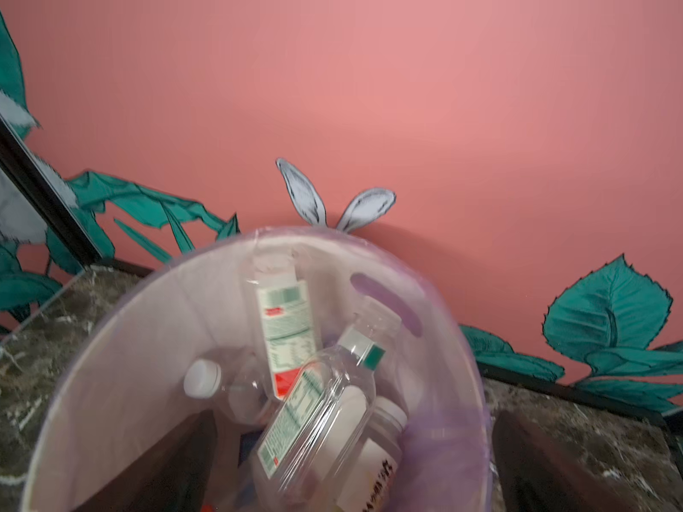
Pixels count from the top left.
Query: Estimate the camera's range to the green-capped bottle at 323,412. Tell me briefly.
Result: The green-capped bottle at 323,412 appears at a camera distance of 21.6cm.
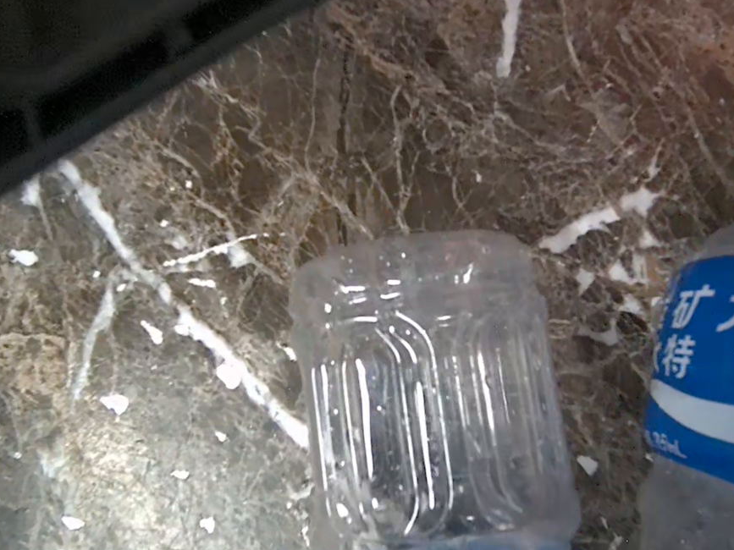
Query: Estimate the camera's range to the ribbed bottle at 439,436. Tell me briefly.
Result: The ribbed bottle at 439,436 appears at a camera distance of 11.8cm.
